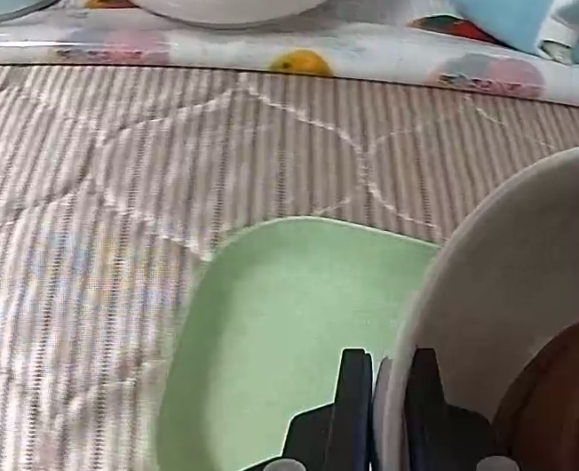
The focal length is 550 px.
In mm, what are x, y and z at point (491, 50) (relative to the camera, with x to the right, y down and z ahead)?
(134, -127, 337)

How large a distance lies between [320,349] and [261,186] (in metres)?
0.101

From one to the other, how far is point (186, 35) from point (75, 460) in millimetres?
246

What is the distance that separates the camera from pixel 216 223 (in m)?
0.276

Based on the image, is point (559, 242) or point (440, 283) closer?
point (440, 283)

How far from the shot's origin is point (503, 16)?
1.172 feet

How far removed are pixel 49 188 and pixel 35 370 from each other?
10.0 centimetres

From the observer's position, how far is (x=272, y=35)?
33.0 cm

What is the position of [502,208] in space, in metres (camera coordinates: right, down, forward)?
(0.041, -0.005, 0.099)

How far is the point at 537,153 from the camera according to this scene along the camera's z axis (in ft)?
1.069

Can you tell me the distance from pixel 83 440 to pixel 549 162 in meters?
0.208

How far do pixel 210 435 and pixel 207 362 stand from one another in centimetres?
2.9

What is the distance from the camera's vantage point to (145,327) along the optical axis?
0.243m

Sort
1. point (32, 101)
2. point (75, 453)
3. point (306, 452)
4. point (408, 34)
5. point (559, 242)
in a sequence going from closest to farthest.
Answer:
point (306, 452)
point (559, 242)
point (75, 453)
point (32, 101)
point (408, 34)

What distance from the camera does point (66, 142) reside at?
294 mm

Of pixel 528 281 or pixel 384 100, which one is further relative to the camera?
pixel 384 100

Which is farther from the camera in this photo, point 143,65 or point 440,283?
point 143,65

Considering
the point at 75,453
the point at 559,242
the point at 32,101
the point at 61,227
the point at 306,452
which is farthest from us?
the point at 32,101

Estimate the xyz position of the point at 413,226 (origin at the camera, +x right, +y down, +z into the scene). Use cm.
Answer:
(6.6, -0.5, 28.5)

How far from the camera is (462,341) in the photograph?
120 millimetres

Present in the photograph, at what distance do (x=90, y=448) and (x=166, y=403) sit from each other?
0.054 metres

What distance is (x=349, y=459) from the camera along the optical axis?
0.269 ft

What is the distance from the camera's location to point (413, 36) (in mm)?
342
